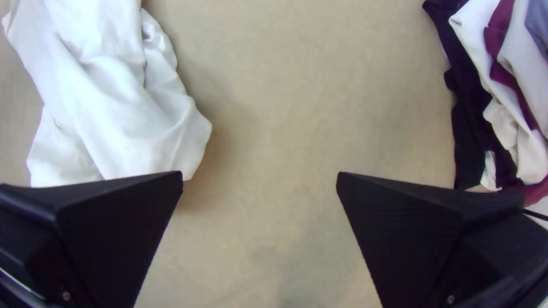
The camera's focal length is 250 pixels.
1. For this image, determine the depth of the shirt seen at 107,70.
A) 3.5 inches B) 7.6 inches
B) 7.6 inches
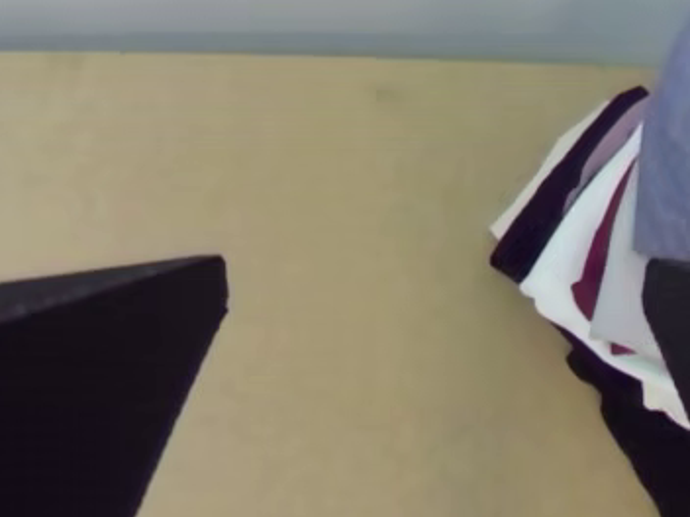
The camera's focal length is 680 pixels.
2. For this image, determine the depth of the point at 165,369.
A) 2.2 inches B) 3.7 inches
B) 3.7 inches
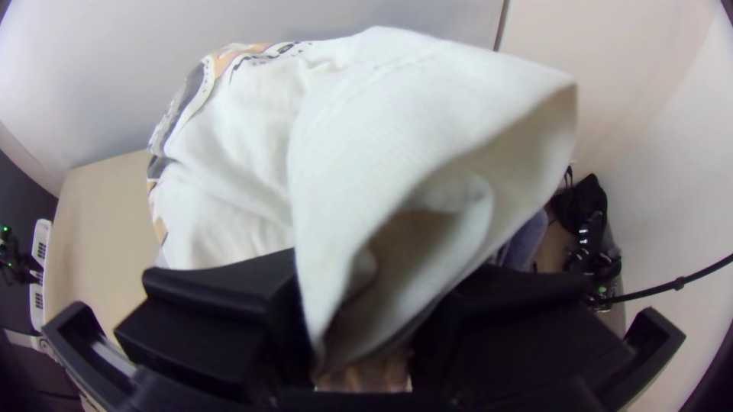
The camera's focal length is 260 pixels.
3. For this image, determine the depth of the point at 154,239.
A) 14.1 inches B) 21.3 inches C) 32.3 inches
A) 14.1 inches
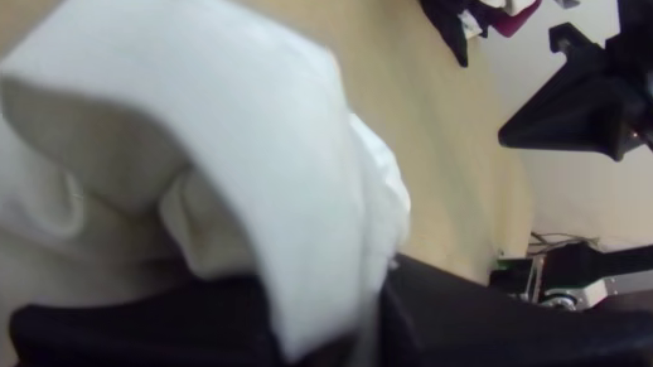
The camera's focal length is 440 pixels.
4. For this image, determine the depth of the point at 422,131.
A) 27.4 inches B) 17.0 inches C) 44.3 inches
B) 17.0 inches
